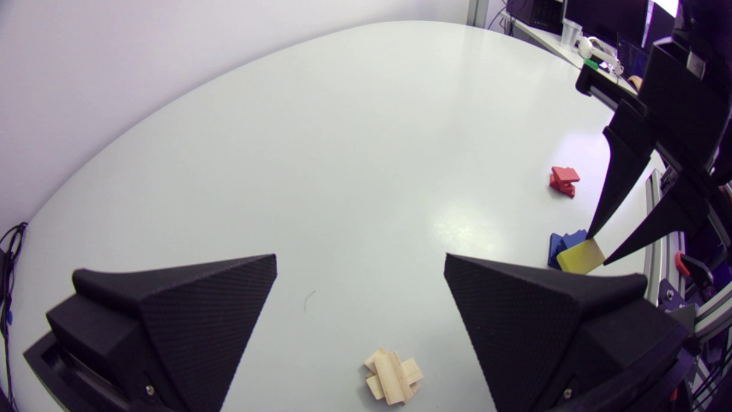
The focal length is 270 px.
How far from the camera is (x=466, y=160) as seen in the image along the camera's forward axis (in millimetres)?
337

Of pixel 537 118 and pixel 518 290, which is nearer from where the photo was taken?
pixel 518 290

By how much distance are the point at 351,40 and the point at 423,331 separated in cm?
69.0

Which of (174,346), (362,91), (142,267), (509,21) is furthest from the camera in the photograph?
(509,21)

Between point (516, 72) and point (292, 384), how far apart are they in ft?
2.396

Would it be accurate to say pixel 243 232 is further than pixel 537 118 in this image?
No

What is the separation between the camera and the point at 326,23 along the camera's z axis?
0.661 meters

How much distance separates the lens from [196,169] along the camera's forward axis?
33.0cm

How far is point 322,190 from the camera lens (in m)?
0.305

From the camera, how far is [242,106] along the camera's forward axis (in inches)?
16.75

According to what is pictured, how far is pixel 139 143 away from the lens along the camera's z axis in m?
0.380

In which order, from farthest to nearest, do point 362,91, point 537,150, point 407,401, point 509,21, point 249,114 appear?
1. point 509,21
2. point 362,91
3. point 249,114
4. point 537,150
5. point 407,401

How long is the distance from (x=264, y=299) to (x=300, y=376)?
0.137 metres

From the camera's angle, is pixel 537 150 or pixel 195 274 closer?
pixel 195 274

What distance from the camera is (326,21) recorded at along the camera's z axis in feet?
2.151

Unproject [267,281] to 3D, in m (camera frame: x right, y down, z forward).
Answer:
(-0.038, 0.030, 0.098)

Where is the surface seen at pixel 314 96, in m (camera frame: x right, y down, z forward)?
(-0.089, -0.188, 0.437)

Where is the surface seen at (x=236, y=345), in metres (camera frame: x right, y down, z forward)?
(-0.042, 0.046, 0.074)

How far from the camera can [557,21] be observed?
0.932m

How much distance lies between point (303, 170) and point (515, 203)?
0.261 metres

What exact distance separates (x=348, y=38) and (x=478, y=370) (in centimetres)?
75.5

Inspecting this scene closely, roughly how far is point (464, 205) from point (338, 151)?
17.1cm

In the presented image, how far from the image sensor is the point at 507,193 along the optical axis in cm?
30.2
